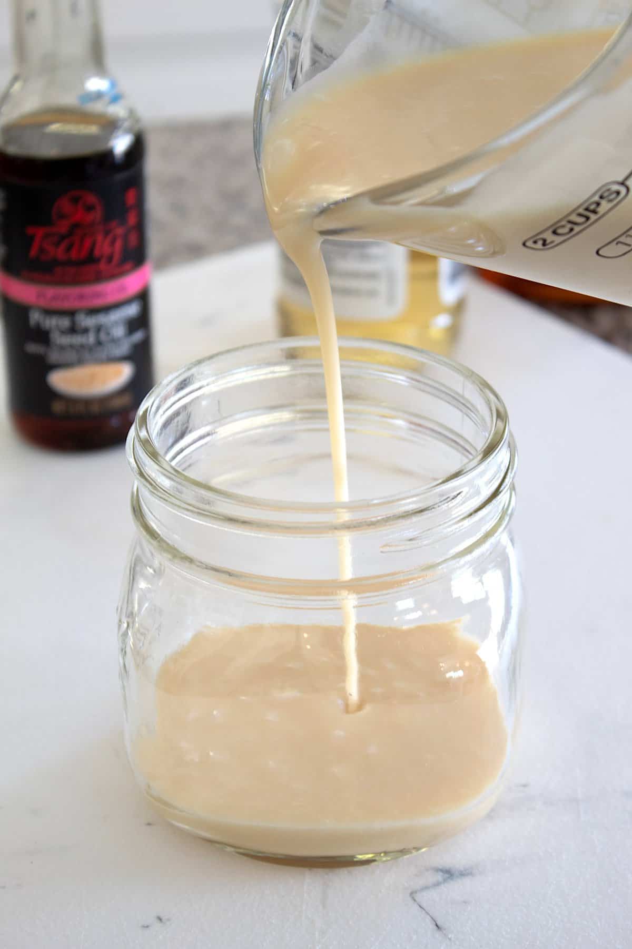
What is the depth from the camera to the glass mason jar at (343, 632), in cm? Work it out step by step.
Opposite edges: (310, 338), (310, 861)
Actual span across the view ≈ 11.3 cm
Apparent span = 861 - 338 = 523 px
Focal length ≈ 1920 px
Depth = focal length × actual span / apparent span = 1920 × 11.3 / 523 = 41.5 cm
